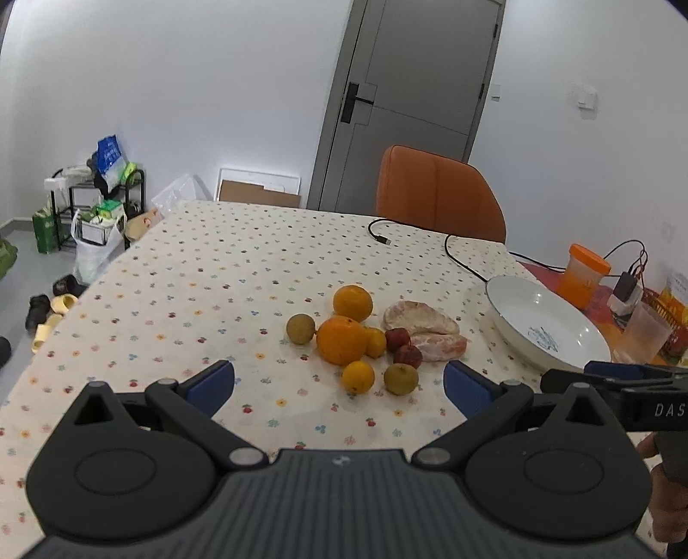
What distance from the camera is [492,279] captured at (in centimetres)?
41.0

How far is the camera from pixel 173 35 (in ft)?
3.79

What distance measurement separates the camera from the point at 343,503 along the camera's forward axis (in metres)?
0.05

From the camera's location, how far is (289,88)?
1451 millimetres

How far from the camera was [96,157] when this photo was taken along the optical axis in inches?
50.77

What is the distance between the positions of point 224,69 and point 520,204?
1.64 meters

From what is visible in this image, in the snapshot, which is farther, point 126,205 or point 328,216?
point 126,205

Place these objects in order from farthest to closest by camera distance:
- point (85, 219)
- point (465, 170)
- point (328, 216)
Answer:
point (85, 219) → point (465, 170) → point (328, 216)

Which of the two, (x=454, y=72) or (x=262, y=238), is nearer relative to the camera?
(x=262, y=238)

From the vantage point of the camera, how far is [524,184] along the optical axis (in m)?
1.26

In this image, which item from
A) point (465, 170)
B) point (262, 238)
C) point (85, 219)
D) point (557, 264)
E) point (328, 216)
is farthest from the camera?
point (85, 219)

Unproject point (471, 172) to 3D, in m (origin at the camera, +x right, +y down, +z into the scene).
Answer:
(0.379, -0.334, 0.843)

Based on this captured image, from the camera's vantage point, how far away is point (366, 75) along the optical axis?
144.8cm

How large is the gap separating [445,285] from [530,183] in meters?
1.15

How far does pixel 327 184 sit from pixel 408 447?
1689 mm

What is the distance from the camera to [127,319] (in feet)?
0.81

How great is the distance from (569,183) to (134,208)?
2.16 m

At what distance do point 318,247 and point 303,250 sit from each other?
1.09 inches

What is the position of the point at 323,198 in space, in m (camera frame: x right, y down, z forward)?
(-0.109, -0.500, 1.778)

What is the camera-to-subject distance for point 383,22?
1283 millimetres

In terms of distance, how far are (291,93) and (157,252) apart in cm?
148.3

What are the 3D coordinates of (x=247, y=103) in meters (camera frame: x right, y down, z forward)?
(-0.504, -0.974, 1.460)
